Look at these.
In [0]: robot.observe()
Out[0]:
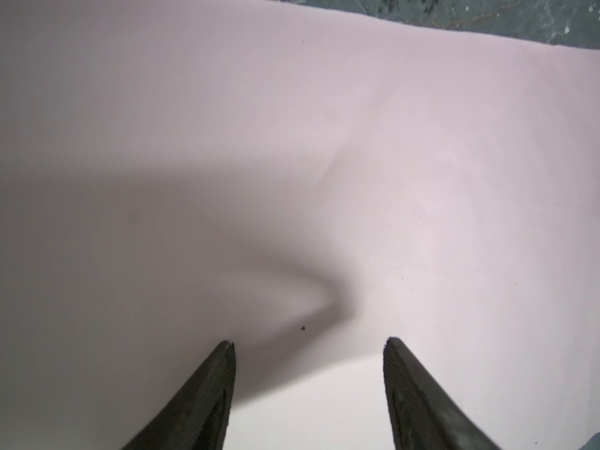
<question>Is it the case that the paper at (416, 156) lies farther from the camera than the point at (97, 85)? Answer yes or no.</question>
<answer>Yes.</answer>
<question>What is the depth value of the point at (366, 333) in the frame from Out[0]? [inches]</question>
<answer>4.7</answer>
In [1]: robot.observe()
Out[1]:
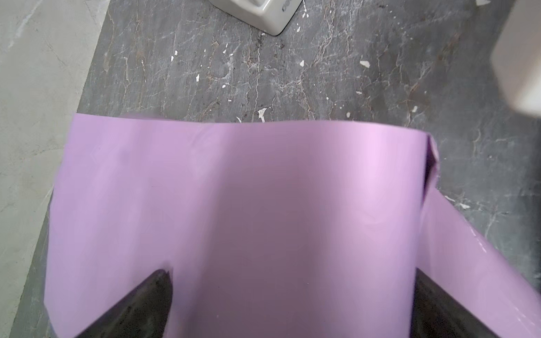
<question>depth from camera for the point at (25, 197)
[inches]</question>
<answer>15.7</answer>
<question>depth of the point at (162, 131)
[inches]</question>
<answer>4.5</answer>
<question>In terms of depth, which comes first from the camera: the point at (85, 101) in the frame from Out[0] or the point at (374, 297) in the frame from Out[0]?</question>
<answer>point at (85, 101) in the frame from Out[0]</answer>
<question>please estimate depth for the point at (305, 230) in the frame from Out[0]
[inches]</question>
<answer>4.1</answer>
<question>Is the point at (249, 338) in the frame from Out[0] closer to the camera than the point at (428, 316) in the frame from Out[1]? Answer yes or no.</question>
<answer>No.</answer>
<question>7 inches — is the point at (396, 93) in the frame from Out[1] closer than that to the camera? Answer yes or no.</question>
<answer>Yes.</answer>
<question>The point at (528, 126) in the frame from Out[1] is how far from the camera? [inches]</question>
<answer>3.8</answer>
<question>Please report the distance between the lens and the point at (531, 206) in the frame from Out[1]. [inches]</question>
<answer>3.7</answer>
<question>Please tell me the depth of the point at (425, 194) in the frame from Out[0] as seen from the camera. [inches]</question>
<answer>4.6</answer>
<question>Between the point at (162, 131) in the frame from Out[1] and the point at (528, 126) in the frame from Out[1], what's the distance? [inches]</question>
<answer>6.6</answer>
